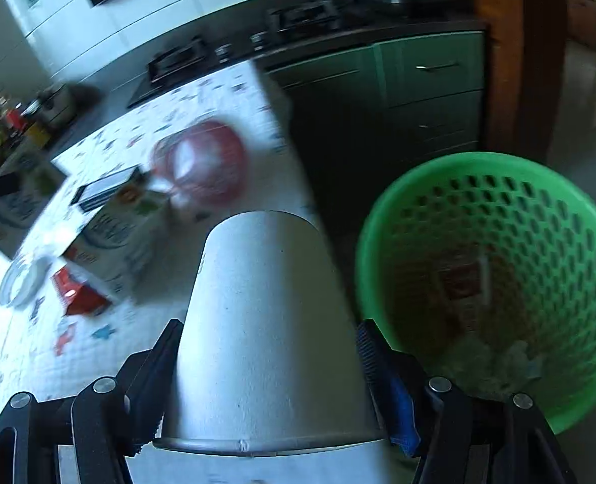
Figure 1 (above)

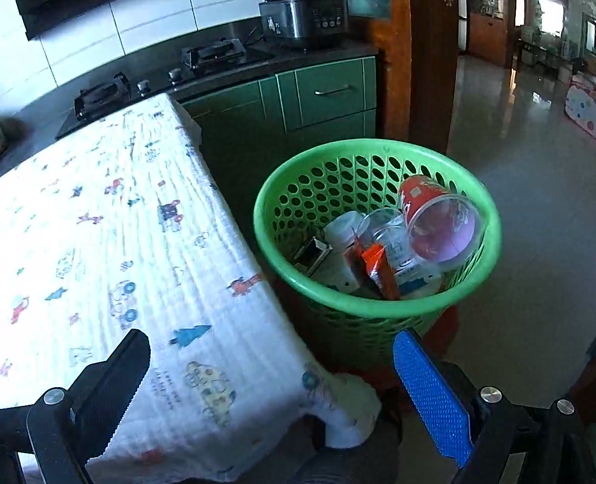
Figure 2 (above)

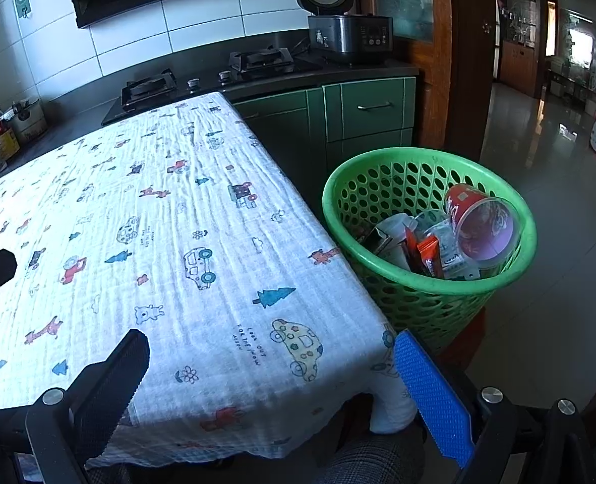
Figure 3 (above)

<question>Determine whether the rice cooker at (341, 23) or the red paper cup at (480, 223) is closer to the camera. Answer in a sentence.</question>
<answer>Of the rice cooker at (341, 23) and the red paper cup at (480, 223), nearest the camera position is the red paper cup.</answer>
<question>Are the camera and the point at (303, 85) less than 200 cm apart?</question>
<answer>yes</answer>
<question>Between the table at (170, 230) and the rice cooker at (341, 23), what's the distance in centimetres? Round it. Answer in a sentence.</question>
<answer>The straight-line distance between the table at (170, 230) and the rice cooker at (341, 23) is 95 cm.</answer>
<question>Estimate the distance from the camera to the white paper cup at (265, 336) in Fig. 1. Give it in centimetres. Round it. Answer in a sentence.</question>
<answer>The distance between the camera and the white paper cup at (265, 336) in Fig. 1 comes out to 8 cm.</answer>
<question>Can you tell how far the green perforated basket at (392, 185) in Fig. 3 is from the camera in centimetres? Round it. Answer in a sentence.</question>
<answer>The green perforated basket at (392, 185) in Fig. 3 has a depth from the camera of 46 cm.</answer>
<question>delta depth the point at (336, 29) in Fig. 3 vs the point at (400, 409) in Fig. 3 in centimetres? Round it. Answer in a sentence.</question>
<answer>The extra depth of the point at (336, 29) in Fig. 3 over the point at (400, 409) in Fig. 3 is 64 cm.</answer>
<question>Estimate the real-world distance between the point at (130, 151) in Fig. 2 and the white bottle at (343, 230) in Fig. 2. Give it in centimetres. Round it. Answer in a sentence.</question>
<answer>The distance from the point at (130, 151) in Fig. 2 to the white bottle at (343, 230) in Fig. 2 is 37 cm.</answer>
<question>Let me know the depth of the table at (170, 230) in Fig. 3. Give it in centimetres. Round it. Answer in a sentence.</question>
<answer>The camera sees the table at (170, 230) in Fig. 3 at a depth of 31 cm.</answer>
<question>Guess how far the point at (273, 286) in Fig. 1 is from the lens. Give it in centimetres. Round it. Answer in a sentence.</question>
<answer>In camera coordinates, the point at (273, 286) in Fig. 1 has a depth of 9 cm.</answer>
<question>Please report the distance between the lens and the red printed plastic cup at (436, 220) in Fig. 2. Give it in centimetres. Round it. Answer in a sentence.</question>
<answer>The distance from the camera to the red printed plastic cup at (436, 220) in Fig. 2 is 32 cm.</answer>
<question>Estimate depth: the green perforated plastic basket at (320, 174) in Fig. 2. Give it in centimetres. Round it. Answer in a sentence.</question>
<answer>The range from the camera to the green perforated plastic basket at (320, 174) in Fig. 2 is 42 cm.</answer>
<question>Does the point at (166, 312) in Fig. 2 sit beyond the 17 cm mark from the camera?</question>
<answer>yes</answer>
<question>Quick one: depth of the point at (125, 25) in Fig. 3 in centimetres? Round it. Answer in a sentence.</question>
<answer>The point at (125, 25) in Fig. 3 has a depth from the camera of 91 cm.</answer>
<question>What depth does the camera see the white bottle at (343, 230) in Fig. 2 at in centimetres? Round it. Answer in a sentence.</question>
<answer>From the lens, the white bottle at (343, 230) in Fig. 2 is about 40 cm away.</answer>
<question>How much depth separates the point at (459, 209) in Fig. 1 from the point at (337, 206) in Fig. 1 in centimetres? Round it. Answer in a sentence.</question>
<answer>The front-to-back separation from the point at (459, 209) in Fig. 1 back to the point at (337, 206) in Fig. 1 is 80 cm.</answer>
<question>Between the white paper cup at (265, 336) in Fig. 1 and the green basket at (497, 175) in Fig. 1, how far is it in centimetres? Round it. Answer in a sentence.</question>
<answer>A string stretched from the green basket at (497, 175) in Fig. 1 to the white paper cup at (265, 336) in Fig. 1 would measure 32 cm.</answer>
